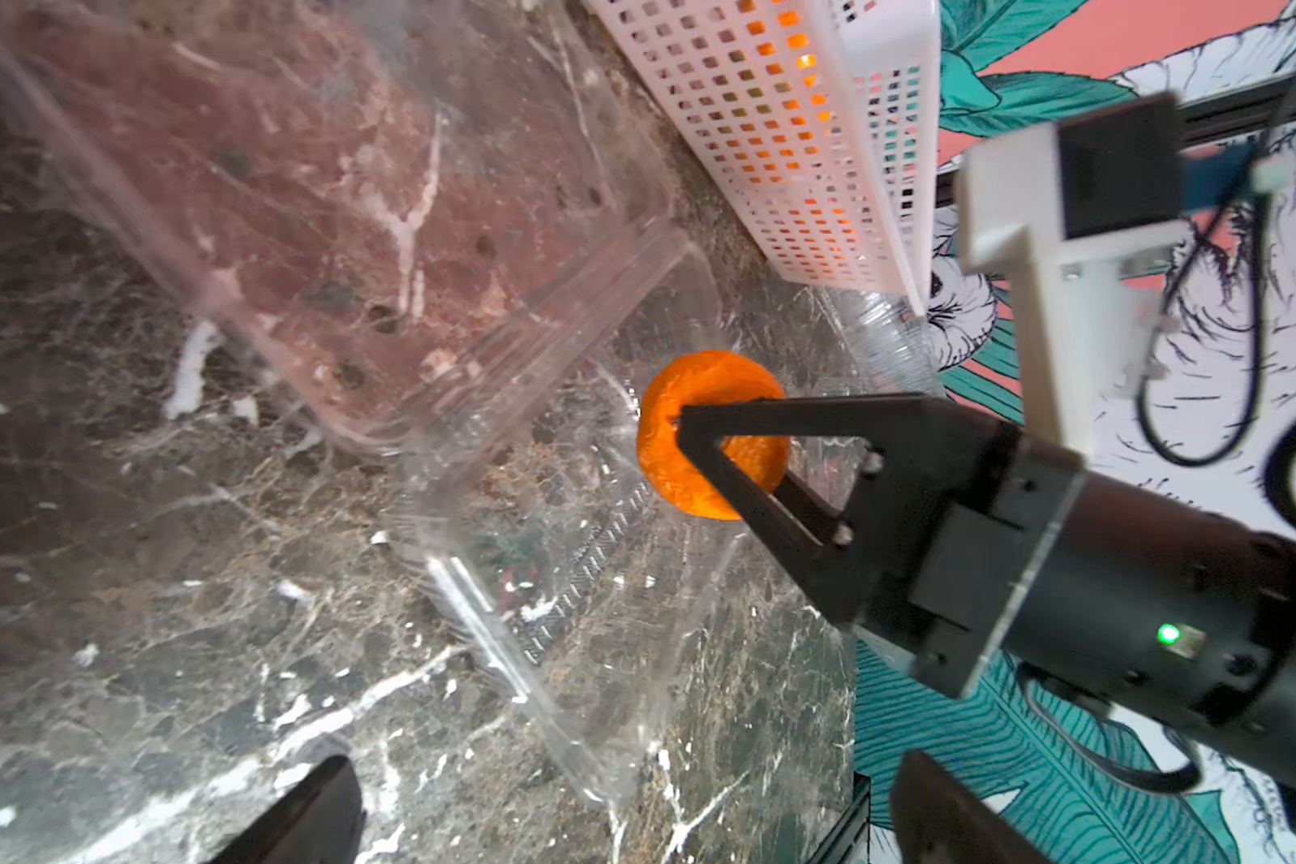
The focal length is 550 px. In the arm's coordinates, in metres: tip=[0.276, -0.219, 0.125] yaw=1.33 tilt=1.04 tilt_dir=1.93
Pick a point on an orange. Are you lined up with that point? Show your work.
Orange: pixel (713, 376)
Where the gripper would land if lowered straight down: (310, 668)
Error right in the image ≈ 0.097 m
Error up in the image ≈ 0.087 m
Image right, in the arm's axes = (cos(yaw), sin(yaw)) = (cos(1.33), sin(1.33)) = (0.238, 0.971)
Image up, in the arm's axes = (-sin(yaw), cos(yaw)) = (-0.971, 0.238)
Move = error right · image right + error up · image up = 0.097 · (0.238, 0.971) + 0.087 · (-0.971, 0.238) = (-0.061, 0.115) m
Target = tip + move = (0.276, -0.219) + (-0.061, 0.115) = (0.215, -0.104) m
Length of the move = √((-0.061)² + 0.115²) = 0.130 m
Lined up (within 0.02 m)? 0.130 ≥ 0.02, so no
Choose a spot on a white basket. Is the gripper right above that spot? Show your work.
White basket: pixel (778, 79)
Where the gripper would land if lowered straight down: (310, 668)
Error right in the image ≈ 0.156 m
Error up in the image ≈ 0.223 m
Image right, in the arm's axes = (cos(yaw), sin(yaw)) = (cos(1.33), sin(1.33)) = (0.238, 0.971)
Image up, in the arm's axes = (-sin(yaw), cos(yaw)) = (-0.971, 0.238)
Move = error right · image right + error up · image up = 0.156 · (0.238, 0.971) + 0.223 · (-0.971, 0.238) = (-0.179, 0.205) m
Target = tip + move = (0.276, -0.219) + (-0.179, 0.205) = (0.097, -0.014) m
Length of the move = √((-0.179)² + 0.205²) = 0.272 m
Lined up (within 0.02 m)? 0.272 ≥ 0.02, so no
